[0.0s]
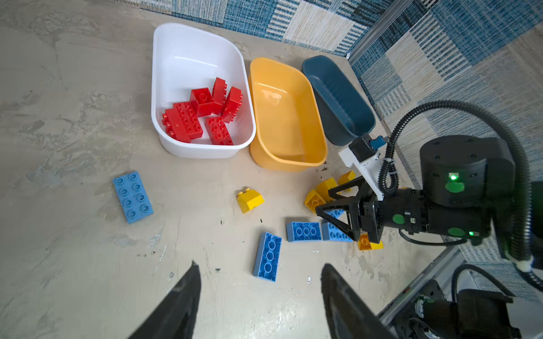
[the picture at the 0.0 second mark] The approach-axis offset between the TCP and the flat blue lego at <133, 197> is 160 millimeters.
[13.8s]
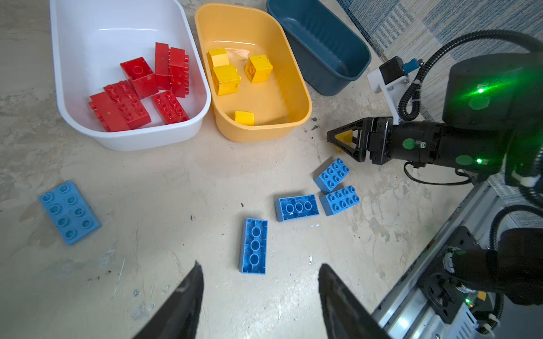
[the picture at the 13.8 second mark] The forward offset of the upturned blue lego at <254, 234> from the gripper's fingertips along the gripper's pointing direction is 135 millimeters.
